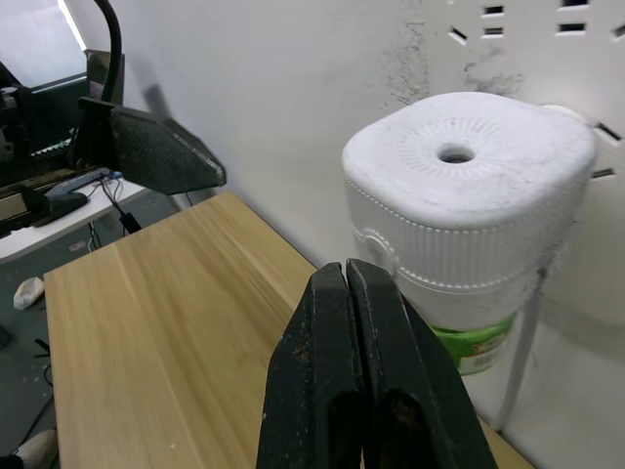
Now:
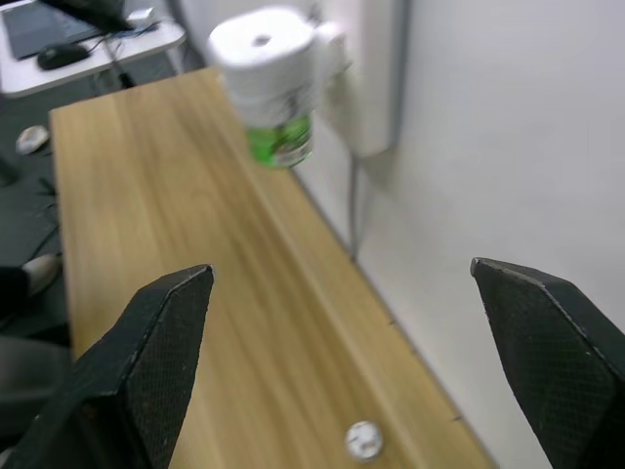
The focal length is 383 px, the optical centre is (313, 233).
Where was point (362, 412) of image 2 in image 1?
out of view
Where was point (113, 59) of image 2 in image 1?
[113, 201]
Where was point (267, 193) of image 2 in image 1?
hidden
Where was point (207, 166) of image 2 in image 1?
[247, 317]
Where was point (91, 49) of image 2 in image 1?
[89, 194]
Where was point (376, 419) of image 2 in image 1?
out of view
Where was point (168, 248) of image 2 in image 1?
[219, 456]
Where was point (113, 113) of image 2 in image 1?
[119, 265]
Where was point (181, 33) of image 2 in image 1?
hidden
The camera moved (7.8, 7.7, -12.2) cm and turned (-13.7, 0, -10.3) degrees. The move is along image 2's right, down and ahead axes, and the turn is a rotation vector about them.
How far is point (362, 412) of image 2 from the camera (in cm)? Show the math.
Same point in image 1: out of view, so can't triangulate
Depth by eye ≈ 37.0 cm
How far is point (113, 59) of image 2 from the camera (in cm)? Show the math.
Same point in image 1: (113, 201)
Lens distortion: small
Without the rotation = (113, 201) rotated by (13.7, 0, 10.3) degrees = (119, 67)
Parallax in y = 67 - 59 = 8 px, too small to triangulate
Depth by eye ≈ 84.0 cm
